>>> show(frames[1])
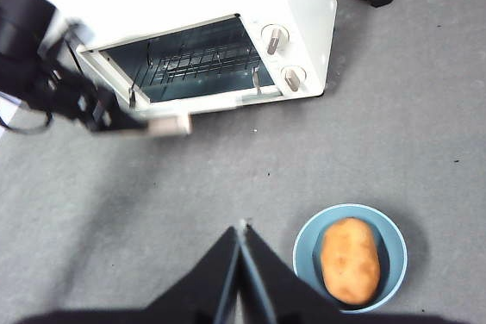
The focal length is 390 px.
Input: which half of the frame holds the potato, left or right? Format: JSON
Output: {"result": "right"}
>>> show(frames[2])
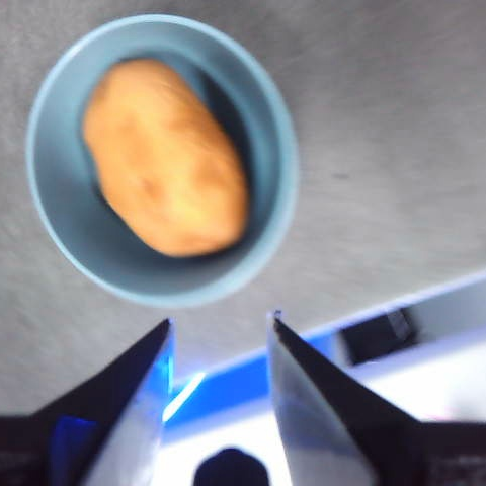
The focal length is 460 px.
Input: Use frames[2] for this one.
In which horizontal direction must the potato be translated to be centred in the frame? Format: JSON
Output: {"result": "right"}
